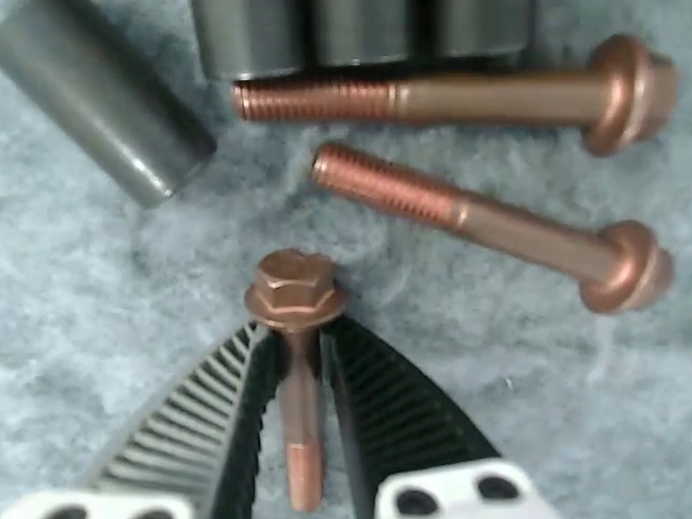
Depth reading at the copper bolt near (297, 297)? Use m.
0.109 meters

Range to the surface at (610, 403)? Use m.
0.149 meters

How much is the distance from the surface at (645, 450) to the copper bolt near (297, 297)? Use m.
0.120 meters

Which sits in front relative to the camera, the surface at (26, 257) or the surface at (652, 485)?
the surface at (26, 257)

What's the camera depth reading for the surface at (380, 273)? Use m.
0.130 meters

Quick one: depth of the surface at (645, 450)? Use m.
0.157 meters

